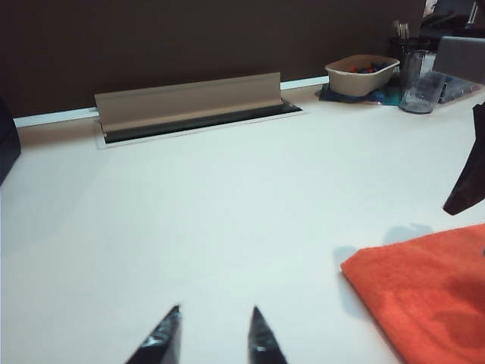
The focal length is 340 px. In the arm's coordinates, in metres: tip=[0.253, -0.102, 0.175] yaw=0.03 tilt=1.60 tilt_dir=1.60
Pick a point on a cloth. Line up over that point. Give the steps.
Cloth: pixel (424, 288)
Spot straight below the gripper: below the image
Gap right in the image ≈ 0.141 m
Gap up in the image ≈ 0.144 m
Image right, in the arm's axes = (cos(yaw), sin(yaw)) = (cos(0.03), sin(0.03)) = (1.000, 0.030)
Image up, in the arm's axes = (-sin(yaw), cos(yaw)) = (-0.030, 1.000)
Move = gap right × image right + gap up × image up = 0.141 × (1.000, 0.030) + 0.144 × (-0.030, 1.000) = (0.137, 0.148) m
Target = tip + move = (0.253, -0.102) + (0.137, 0.148) = (0.390, 0.046) m
Length of the move = √(0.137² + 0.148²) = 0.202 m
Lined up already (within 0.02 m)? 0.202 ≥ 0.02, so no
